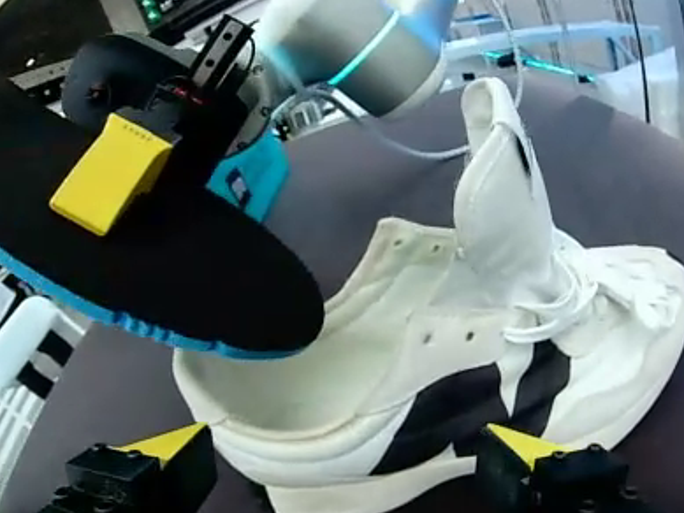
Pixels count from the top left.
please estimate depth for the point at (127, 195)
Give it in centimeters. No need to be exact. Approximately 10 centimeters.
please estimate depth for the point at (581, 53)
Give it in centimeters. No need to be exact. Approximately 313 centimeters.
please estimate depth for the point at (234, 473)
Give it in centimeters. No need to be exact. Approximately 22 centimeters.
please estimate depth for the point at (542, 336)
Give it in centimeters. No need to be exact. Approximately 13 centimeters.
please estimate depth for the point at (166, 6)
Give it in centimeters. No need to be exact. Approximately 554 centimeters.
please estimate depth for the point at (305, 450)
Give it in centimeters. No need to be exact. Approximately 13 centimeters.
